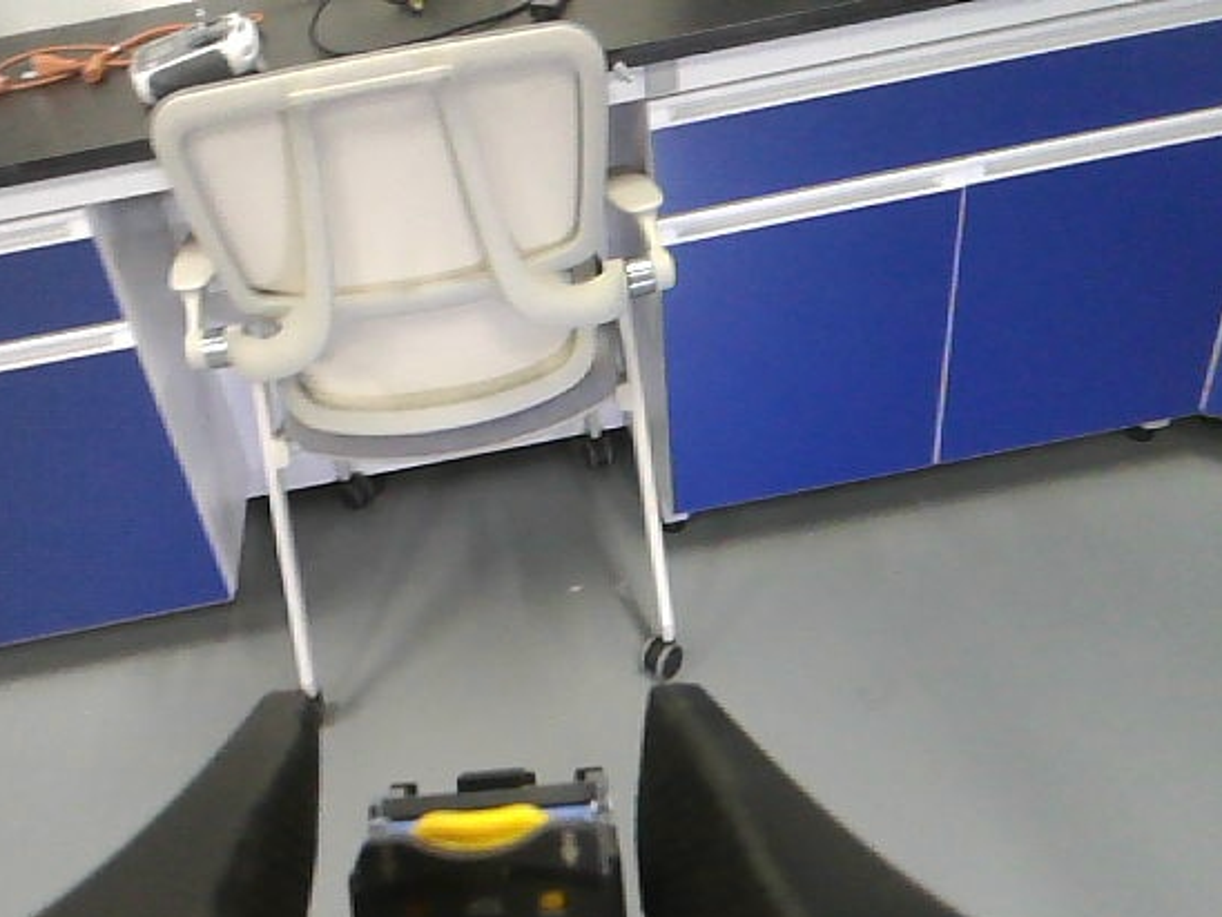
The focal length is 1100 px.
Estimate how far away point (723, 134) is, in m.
1.307
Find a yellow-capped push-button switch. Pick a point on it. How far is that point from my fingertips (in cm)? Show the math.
Where the fingertips would meet: at (492, 762), depth: about 12.0 cm
Yellow-capped push-button switch: at (496, 826), depth: about 11.2 cm
Ahead = object depth - fingertip depth = 11.2 - 12.0 = -0.8 cm
Right of the fingertips: about 0.0 cm
Down from the fingertips: about 0.4 cm
Distance = sqrt(ahead^2 + right^2 + down^2) = sqrt((-0.8)^2 + 0.0^2 + 0.4^2) = 0.9 cm
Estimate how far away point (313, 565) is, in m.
1.805
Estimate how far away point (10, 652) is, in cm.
173.7
